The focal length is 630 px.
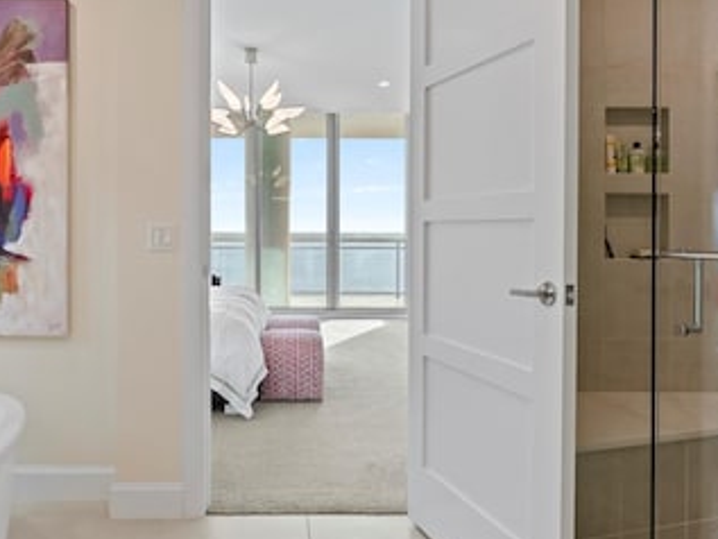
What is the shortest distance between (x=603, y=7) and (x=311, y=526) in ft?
7.44

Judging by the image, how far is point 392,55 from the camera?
5.52 meters

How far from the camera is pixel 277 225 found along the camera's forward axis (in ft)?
25.8

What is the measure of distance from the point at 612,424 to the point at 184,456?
1.60 m

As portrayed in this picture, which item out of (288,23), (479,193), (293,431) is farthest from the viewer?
(288,23)

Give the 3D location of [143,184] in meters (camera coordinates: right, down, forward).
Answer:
(-0.89, -0.35, 2.46)

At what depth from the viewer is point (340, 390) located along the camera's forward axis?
464 centimetres

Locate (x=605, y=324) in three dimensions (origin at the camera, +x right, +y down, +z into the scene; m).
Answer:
(0.86, 0.19, 2.39)

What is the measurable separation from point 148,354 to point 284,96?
5144mm

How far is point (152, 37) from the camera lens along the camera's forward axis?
2.42 metres

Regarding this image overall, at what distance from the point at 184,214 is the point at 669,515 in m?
1.96

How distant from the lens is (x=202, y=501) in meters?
2.56

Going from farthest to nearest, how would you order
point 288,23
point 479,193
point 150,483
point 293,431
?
point 288,23 → point 293,431 → point 150,483 → point 479,193

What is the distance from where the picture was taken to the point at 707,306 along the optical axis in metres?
2.23

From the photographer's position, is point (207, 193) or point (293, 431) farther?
point (293, 431)

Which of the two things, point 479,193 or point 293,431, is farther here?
point 293,431

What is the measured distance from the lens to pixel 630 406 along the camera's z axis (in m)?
2.23

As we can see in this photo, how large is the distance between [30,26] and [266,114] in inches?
135

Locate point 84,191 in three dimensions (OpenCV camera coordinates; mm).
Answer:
(-1218, -347, 2609)

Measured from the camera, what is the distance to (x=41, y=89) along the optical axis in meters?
2.51

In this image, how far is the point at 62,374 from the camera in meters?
2.66

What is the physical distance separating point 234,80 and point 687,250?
16.1ft
